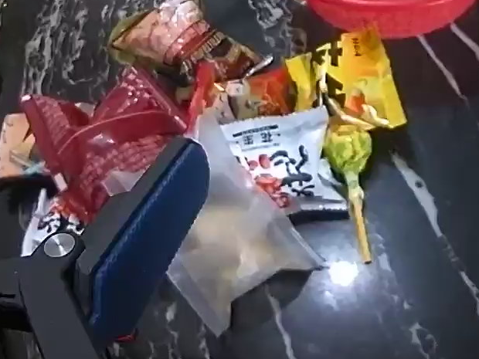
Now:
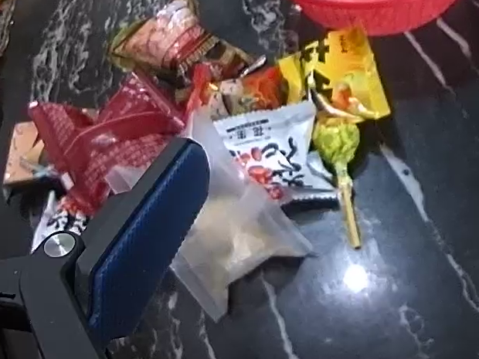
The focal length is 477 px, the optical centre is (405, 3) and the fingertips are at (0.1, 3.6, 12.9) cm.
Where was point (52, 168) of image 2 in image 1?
[44, 166]
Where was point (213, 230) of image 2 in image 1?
[219, 244]
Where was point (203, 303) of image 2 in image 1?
[204, 316]
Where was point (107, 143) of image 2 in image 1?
[105, 145]
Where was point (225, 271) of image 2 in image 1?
[230, 285]
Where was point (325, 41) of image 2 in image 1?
[338, 43]
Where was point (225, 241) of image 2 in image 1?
[231, 255]
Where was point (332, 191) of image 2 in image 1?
[342, 202]
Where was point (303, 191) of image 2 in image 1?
[312, 201]
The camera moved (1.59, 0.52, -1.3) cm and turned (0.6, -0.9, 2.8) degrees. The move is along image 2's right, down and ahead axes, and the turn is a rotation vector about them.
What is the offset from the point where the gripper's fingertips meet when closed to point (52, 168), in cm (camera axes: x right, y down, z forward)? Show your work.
Same point in image 1: (44, 166)
Lens distortion: too large to triangulate
Estimated depth ≈ 23.3 cm
Right of the camera ≈ -22.9 cm
Down from the camera ≈ 10.7 cm
Offset = (right, down, depth) - fingertips = (-22.9, 10.7, 23.3) - (0.1, 3.6, 12.9) = (-23.0, 7.1, 10.4) cm
If I closed now, would that point be between the fingertips? no
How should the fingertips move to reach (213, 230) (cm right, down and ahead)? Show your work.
Same point in image 1: (219, 244)
Lens distortion: too large to triangulate
Estimated depth ≈ 19.8 cm
Right of the camera ≈ -9.3 cm
Down from the camera ≈ 11.0 cm
Offset = (right, down, depth) - fingertips = (-9.3, 11.0, 19.8) - (0.1, 3.6, 12.9) = (-9.4, 7.4, 6.9) cm
If I closed now, would that point be between the fingertips? no
